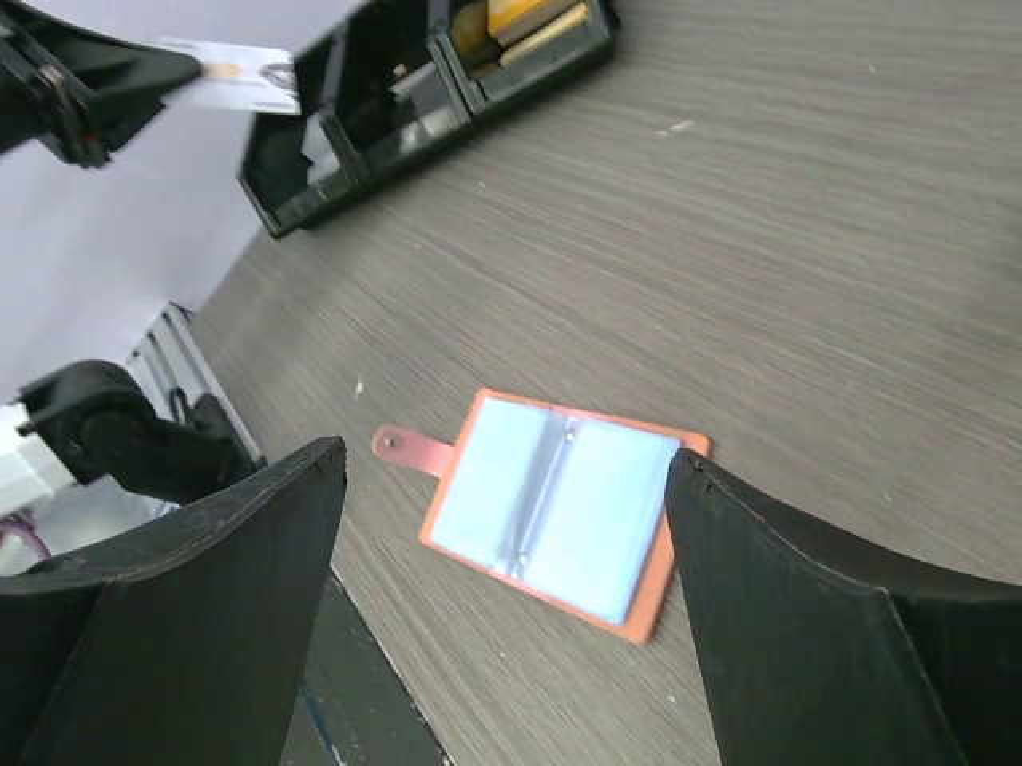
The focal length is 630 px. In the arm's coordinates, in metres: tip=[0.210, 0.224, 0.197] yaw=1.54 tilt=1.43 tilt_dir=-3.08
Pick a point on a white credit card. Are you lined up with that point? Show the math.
White credit card: at (246, 78)
Going straight down, the gripper lands at: (725, 593)
Error right in the picture ≈ -0.222 m
Error up in the picture ≈ 0.335 m
Picture right, in the arm's axes = (cos(yaw), sin(yaw)) = (cos(1.54), sin(1.54)) = (0.031, 1.000)
Picture up, in the arm's axes = (-sin(yaw), cos(yaw)) = (-1.000, 0.031)
Move = error right * picture right + error up * picture up = -0.222 * (0.031, 1.000) + 0.335 * (-1.000, 0.031) = (-0.342, -0.212) m
Goal = tip + move = (0.210, 0.224) + (-0.342, -0.212) = (-0.132, 0.012) m
Length of the move = sqrt((-0.342)^2 + (-0.212)^2) = 0.402 m
Lined up (within 0.02 m)? 0.402 >= 0.02, so no
